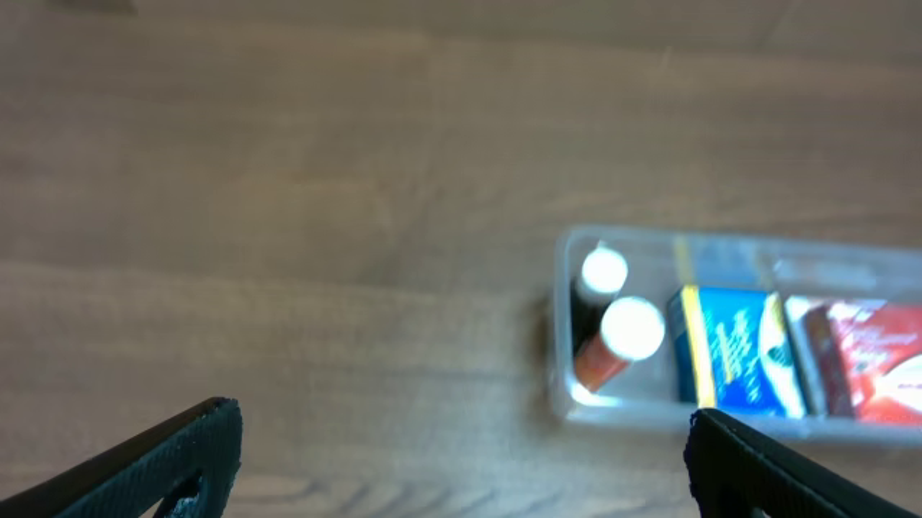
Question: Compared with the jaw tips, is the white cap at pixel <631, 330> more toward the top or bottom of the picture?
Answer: Top

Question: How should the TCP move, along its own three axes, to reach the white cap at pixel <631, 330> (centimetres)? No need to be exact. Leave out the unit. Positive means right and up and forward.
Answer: +10, -8, +15

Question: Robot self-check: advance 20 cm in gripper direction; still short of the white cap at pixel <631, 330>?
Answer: No

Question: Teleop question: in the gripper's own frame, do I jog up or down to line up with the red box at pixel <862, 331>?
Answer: down

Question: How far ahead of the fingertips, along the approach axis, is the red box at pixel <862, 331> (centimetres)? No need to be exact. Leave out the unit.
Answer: 21

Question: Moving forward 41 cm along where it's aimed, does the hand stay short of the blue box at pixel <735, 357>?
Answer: No

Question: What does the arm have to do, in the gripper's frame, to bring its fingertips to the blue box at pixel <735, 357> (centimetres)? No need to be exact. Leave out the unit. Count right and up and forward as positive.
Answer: +21, -16, +23

